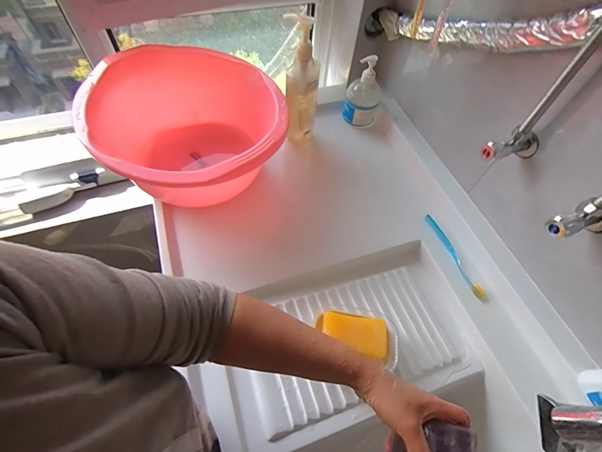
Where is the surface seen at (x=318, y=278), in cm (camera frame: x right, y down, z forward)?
(3.5, 10.3, 60.9)

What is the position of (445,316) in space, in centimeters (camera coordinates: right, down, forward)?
(27.7, 17.3, 59.5)

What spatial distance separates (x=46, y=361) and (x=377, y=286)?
51.9cm

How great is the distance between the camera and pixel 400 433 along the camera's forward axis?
1.066 ft

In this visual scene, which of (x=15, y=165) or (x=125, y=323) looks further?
(x=15, y=165)

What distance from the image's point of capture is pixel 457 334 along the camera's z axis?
57.9 cm

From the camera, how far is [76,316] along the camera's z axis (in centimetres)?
20.7

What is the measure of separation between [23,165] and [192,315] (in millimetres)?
1385

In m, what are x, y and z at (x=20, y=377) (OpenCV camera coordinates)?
(-0.151, 0.081, 0.167)

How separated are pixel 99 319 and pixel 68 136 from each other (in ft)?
4.139

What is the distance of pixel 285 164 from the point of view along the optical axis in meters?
0.791

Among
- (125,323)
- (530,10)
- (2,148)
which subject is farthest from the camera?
(2,148)

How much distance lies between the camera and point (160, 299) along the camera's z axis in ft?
0.937

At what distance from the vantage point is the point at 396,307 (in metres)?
0.589

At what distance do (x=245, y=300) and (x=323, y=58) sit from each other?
853 mm

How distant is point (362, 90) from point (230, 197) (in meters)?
0.419

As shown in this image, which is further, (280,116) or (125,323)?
(280,116)

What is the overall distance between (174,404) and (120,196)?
91.8 centimetres

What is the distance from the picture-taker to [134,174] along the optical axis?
0.463 m

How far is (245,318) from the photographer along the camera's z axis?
0.348 metres

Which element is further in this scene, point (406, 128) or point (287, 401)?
point (406, 128)

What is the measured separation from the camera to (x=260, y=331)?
13.65 inches

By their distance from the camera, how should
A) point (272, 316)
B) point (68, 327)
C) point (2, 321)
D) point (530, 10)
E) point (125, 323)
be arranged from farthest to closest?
point (530, 10)
point (272, 316)
point (125, 323)
point (68, 327)
point (2, 321)
